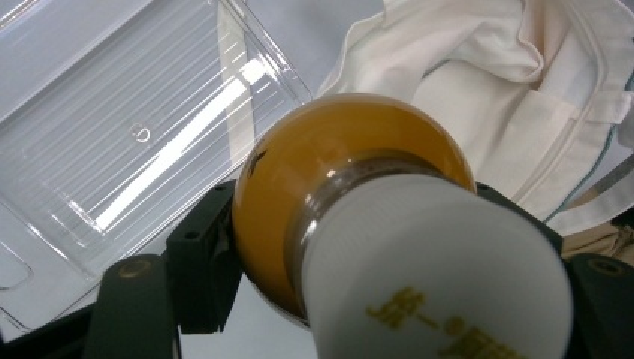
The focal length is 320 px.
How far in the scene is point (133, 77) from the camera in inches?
10.96

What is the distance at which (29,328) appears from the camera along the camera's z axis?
29.8 centimetres

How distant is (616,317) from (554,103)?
26.8 centimetres

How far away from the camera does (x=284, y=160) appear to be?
8.6cm

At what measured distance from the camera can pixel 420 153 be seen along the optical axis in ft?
0.300

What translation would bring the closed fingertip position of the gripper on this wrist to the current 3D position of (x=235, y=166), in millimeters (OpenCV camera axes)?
(-85, -18, 188)

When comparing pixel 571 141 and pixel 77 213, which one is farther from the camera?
pixel 77 213

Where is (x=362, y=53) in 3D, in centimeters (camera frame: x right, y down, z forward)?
(3.6, -9.6, 24.6)

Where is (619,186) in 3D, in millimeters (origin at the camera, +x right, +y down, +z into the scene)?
(290, 7, 306)

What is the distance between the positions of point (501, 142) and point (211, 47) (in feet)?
0.923

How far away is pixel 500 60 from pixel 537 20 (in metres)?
0.056

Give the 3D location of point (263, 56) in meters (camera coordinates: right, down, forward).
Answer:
(-0.046, -0.110, 0.290)

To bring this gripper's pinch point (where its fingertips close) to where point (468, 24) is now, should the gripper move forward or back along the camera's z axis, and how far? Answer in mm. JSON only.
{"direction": "forward", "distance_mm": 126}

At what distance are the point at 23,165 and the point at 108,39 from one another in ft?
0.431

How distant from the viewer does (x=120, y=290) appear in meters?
0.070

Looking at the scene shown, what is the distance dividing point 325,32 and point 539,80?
0.657 ft

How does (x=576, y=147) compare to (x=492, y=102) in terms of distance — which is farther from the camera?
(x=492, y=102)

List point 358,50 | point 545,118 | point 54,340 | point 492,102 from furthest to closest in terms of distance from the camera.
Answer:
point 492,102 > point 545,118 > point 358,50 > point 54,340

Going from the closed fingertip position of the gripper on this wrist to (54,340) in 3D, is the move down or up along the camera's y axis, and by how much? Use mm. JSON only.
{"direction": "down", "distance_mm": 29}

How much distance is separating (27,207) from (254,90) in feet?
0.737

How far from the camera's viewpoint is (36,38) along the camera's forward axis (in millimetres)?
265

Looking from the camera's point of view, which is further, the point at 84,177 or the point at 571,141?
the point at 84,177

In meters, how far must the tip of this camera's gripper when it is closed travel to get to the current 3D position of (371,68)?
0.156

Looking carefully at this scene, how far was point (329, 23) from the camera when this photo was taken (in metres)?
0.296

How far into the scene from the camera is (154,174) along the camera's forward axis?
0.292m

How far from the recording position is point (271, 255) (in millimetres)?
86

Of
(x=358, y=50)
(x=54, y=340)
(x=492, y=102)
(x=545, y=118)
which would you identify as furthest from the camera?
(x=492, y=102)
